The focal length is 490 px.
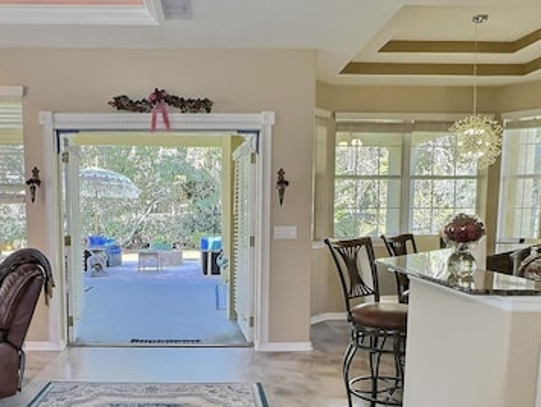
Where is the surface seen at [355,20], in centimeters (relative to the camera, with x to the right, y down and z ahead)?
(63, -140, 414)

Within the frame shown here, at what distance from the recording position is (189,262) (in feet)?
39.8

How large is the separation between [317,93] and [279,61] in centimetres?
138

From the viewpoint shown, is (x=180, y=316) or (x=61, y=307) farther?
(x=180, y=316)

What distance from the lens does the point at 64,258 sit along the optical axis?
4.64 m

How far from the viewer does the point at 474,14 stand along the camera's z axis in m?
4.84

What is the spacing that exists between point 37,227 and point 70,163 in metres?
0.73

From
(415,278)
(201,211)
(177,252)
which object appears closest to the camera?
(415,278)

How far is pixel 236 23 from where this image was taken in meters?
4.13

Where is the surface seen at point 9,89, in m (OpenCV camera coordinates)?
(-2.44, -1.06, 4.51)

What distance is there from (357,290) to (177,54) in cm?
279

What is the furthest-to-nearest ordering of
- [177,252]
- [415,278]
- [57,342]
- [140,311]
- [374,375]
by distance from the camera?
[177,252], [140,311], [57,342], [374,375], [415,278]

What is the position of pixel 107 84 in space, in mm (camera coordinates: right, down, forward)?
(-1538, -1099, 4625)

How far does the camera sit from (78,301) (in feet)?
16.5

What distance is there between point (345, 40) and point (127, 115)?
205 centimetres

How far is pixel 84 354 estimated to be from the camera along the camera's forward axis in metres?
4.35

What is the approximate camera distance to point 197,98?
15.5 feet

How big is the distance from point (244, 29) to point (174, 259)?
774 centimetres

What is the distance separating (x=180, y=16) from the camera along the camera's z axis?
3957 millimetres

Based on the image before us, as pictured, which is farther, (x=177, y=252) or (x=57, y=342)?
(x=177, y=252)

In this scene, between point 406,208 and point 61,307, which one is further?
point 406,208

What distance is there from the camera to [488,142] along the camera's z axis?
18.5ft

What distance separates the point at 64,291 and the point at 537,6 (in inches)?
182
